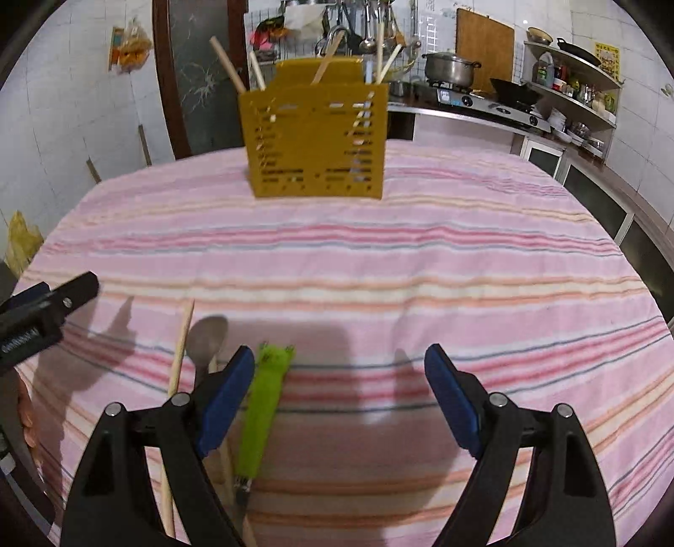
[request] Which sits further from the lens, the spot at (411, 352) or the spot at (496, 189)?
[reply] spot at (496, 189)
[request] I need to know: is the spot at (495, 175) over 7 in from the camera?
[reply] yep
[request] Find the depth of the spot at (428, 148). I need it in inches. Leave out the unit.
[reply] 15
